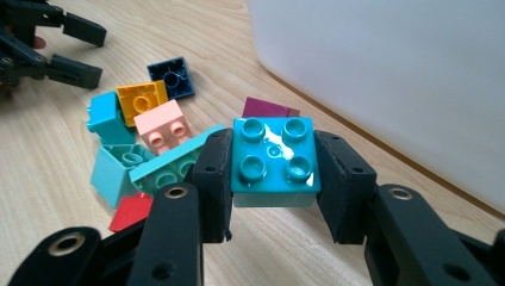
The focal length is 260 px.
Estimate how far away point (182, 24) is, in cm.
31.2
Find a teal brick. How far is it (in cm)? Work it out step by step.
Pixel: (272, 161)
Edge pixels: (276, 117), (276, 206)
Apparent size = 206 − 117 = 89 px
Actual size ≈ 3.8 cm
Depth = focal length × actual size ÷ apparent size = 260 × 3.8 ÷ 89 = 11.1 cm
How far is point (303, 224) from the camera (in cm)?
15.3
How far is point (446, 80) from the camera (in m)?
0.11
